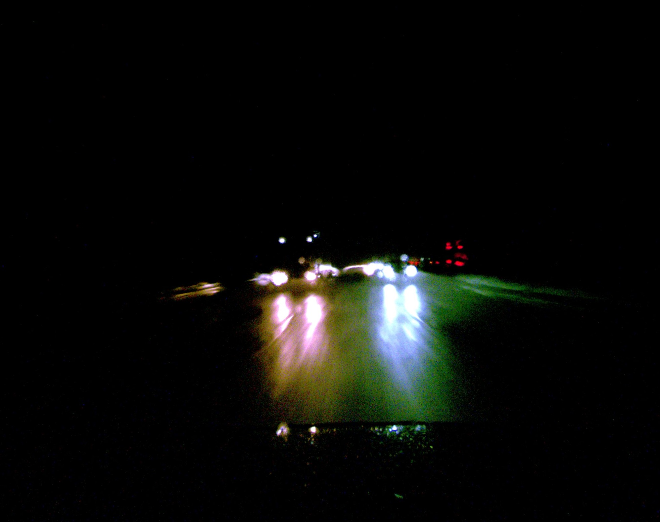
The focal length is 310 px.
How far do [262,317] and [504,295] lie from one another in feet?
33.2

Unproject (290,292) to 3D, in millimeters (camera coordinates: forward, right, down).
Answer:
(20475, -2626, 2076)

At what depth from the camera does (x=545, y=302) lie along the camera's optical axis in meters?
9.98

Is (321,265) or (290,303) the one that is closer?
(290,303)

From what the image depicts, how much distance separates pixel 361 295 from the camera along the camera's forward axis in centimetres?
1634

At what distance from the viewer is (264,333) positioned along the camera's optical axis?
25.7ft

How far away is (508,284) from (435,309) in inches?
194

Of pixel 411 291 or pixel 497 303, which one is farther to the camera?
pixel 411 291

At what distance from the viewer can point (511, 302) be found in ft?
39.1

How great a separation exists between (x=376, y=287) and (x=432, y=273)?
308 inches

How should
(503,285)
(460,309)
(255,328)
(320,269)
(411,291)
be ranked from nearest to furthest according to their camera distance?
(255,328), (460,309), (503,285), (411,291), (320,269)

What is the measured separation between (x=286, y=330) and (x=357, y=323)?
200cm

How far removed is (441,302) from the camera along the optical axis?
471 inches

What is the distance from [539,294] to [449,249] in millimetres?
52002

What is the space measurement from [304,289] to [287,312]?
1035cm

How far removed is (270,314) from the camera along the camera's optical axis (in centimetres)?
1112

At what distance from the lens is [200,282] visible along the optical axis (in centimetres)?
2110

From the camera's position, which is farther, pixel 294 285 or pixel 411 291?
pixel 294 285

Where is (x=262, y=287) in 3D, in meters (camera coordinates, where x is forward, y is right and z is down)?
(23.51, -5.09, 2.00)

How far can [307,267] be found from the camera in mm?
20780

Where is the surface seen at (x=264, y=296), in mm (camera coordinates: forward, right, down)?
(18186, -3821, 2083)

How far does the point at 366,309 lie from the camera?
11.1 meters

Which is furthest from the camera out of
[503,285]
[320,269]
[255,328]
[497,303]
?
[320,269]
